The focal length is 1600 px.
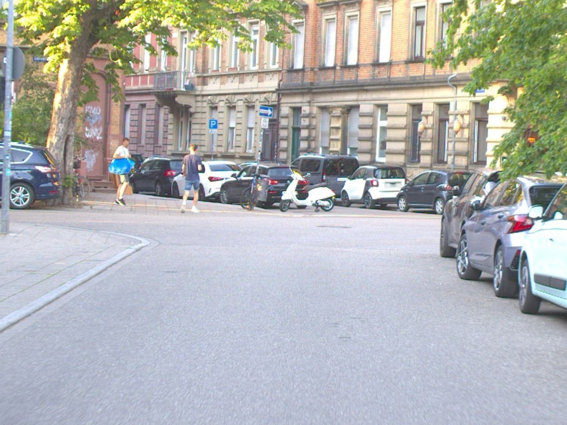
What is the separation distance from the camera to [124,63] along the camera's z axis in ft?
145

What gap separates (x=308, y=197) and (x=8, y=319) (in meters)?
33.8

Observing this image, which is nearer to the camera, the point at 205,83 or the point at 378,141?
the point at 378,141

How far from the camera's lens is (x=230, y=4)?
40.7 meters

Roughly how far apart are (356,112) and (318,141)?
3.29 metres

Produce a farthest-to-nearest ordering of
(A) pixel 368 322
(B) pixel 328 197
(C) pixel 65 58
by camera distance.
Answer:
(B) pixel 328 197
(C) pixel 65 58
(A) pixel 368 322

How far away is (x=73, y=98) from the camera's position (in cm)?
4215

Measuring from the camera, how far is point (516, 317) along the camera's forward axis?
1659 cm

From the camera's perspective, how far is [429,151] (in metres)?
60.7

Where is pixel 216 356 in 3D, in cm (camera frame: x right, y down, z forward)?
(-53, 113, 1266)

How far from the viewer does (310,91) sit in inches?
2719

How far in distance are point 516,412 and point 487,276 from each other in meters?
11.0

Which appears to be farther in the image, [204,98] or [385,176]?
[204,98]

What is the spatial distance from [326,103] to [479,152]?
12.9 meters

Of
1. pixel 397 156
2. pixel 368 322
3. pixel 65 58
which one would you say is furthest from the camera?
pixel 397 156

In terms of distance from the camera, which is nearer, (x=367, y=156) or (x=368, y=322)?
(x=368, y=322)

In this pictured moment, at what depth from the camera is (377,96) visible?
64.1 metres

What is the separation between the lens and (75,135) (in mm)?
42180

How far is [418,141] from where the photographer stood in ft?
200

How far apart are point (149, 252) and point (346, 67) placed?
42082 mm

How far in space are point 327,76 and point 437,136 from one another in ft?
32.2

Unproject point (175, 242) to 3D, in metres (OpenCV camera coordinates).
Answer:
(-1.89, 0.52, 28.21)

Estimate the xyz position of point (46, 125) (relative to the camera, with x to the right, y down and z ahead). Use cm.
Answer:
(-657, -239, 4466)
